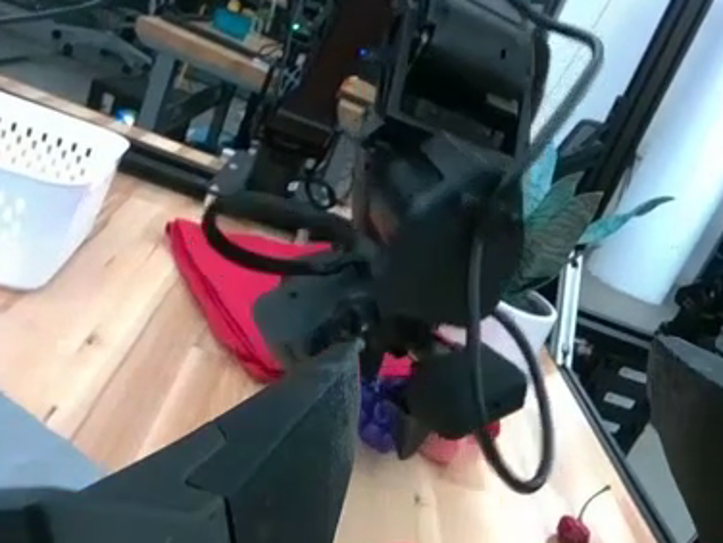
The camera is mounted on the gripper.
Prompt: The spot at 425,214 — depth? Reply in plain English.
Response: The spot at 425,214 lies at roughly 0.253 metres from the camera.

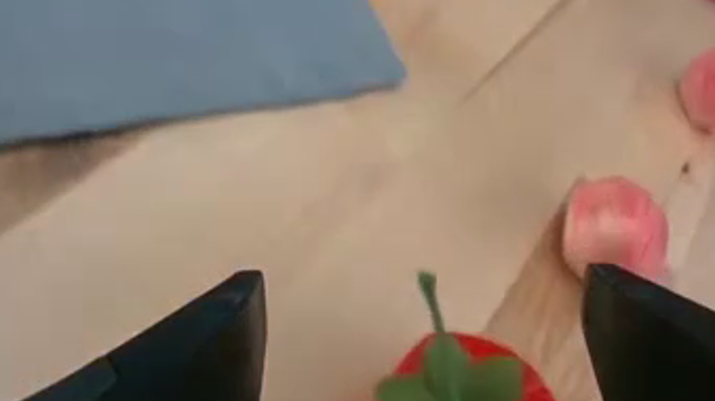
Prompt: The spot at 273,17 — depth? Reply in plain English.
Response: The spot at 273,17 lies at roughly 0.178 metres from the camera.

